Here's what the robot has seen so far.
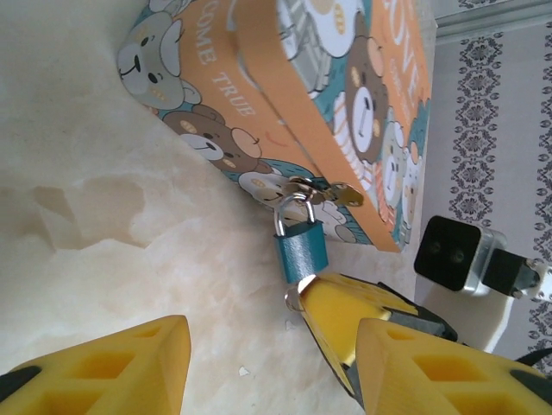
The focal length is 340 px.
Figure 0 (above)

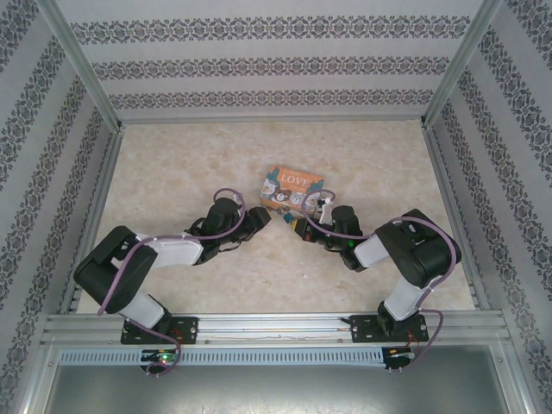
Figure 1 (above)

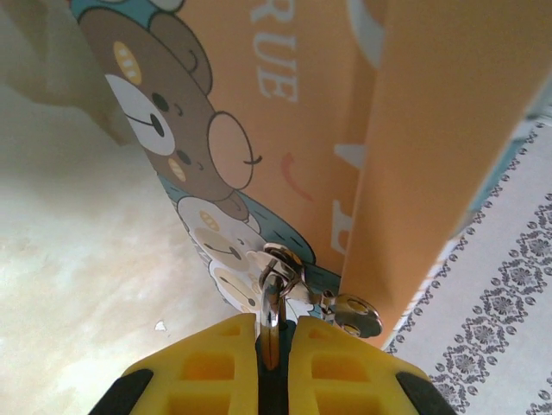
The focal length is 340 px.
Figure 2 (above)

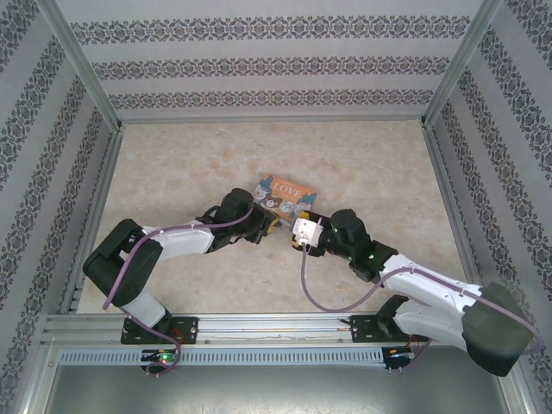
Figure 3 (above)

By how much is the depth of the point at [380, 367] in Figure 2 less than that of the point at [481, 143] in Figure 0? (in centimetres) 56.6 cm
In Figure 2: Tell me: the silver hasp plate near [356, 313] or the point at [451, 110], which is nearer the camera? the point at [451, 110]
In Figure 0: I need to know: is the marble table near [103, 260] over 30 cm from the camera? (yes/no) no
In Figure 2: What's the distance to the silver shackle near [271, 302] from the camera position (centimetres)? around 8.2 cm
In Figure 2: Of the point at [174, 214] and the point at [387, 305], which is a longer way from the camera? the point at [174, 214]
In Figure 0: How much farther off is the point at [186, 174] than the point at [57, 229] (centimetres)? around 4.4 cm
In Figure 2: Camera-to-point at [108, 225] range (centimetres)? around 11.5 cm
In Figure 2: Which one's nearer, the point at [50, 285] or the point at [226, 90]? the point at [226, 90]
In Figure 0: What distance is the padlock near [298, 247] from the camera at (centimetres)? around 15.8 cm
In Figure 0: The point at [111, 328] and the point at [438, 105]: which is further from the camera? the point at [438, 105]
